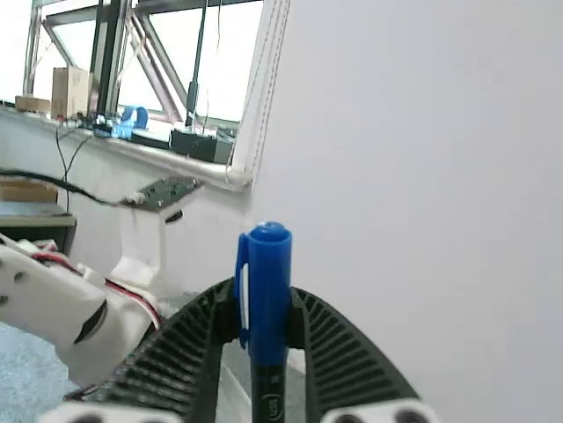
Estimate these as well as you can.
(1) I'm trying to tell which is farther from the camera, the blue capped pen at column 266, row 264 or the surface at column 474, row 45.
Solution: Of the blue capped pen at column 266, row 264 and the surface at column 474, row 45, the more remote from the camera is the surface at column 474, row 45.
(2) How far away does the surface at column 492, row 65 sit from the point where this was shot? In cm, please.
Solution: The estimated depth of the surface at column 492, row 65 from the camera is 47.0 centimetres.
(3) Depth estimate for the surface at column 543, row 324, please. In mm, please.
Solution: The z-distance from the camera to the surface at column 543, row 324 is 426 millimetres.
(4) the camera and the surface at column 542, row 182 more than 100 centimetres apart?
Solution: Nope.
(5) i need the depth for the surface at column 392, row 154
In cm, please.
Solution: The surface at column 392, row 154 is at a depth of 54.7 centimetres.
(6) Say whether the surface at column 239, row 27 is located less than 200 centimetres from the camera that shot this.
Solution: Yep.
